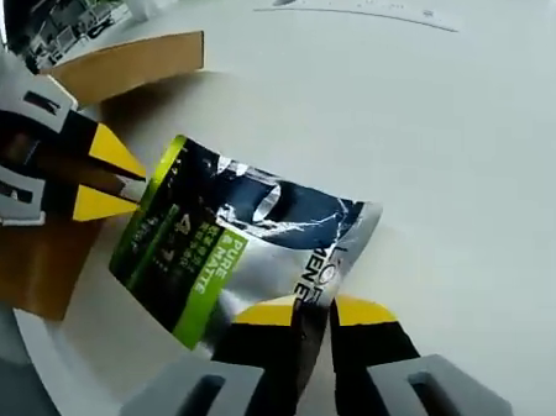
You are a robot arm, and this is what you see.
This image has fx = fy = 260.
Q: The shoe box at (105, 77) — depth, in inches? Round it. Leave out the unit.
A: 6
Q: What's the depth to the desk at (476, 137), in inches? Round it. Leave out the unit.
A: 5
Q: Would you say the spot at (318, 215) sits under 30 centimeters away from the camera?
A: yes
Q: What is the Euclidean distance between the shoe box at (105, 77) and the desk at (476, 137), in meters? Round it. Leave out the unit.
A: 0.27
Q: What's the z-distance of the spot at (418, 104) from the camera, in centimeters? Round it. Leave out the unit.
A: 16
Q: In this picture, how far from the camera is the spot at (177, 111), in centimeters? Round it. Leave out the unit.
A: 23
